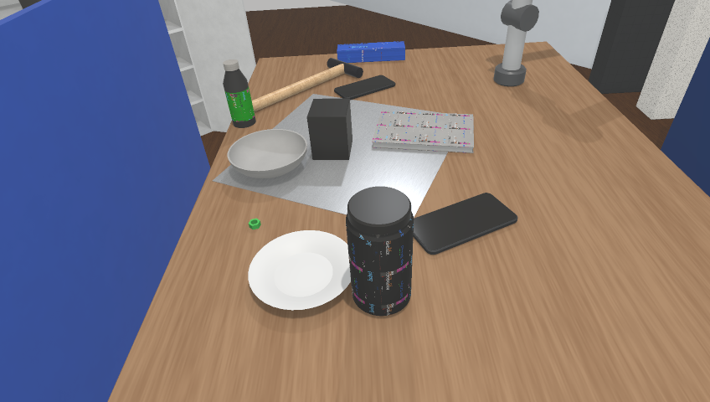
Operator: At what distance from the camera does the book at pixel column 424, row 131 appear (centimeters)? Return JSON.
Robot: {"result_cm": 86.6}
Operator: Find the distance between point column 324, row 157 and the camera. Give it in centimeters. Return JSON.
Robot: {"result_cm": 82.4}
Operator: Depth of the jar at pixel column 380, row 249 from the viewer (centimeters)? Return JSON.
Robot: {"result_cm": 46.8}
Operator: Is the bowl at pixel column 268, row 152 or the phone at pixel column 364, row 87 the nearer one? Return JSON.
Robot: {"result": "bowl"}
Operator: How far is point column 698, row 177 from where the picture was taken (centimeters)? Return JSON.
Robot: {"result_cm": 163.0}
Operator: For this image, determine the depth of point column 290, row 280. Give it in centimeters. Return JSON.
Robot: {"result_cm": 59.4}
